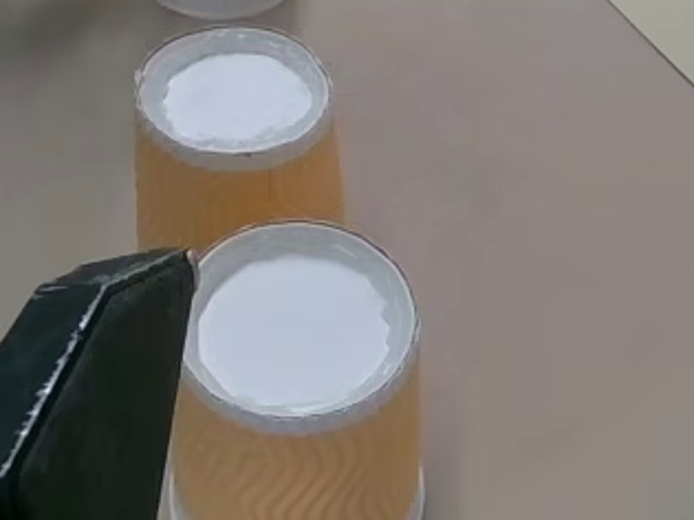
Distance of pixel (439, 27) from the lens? 16 inches.
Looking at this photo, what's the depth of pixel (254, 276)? 8 inches.
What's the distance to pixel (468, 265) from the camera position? 12 inches.
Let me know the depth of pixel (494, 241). 12 inches.
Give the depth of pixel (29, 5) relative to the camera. 15 inches.
